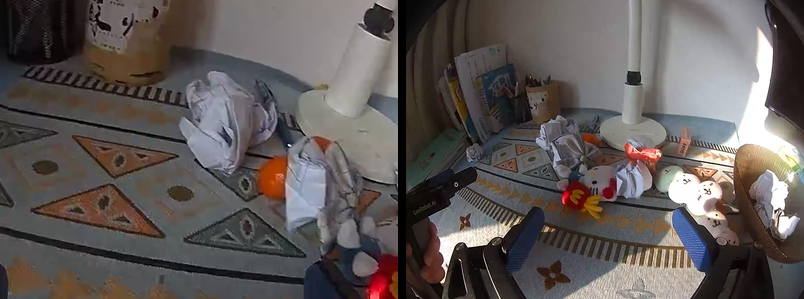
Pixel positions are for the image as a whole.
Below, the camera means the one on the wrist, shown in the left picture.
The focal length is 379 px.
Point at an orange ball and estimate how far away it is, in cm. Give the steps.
Location: (273, 177)
Endpoints: (270, 198), (273, 158)
Size in the image = √((273 - 270)² + (198 - 158)²) = 40 px
Actual size ≈ 2.9 cm
Depth = focal length · actual size / size in the image = 379 · 2.9 / 40 = 27.5 cm
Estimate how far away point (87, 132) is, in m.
0.313
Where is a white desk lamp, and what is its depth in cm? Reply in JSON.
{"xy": [360, 120], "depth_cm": 38.9}
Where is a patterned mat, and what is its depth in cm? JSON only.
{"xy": [95, 213], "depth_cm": 24.5}
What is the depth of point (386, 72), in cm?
43.5
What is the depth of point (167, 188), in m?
0.276
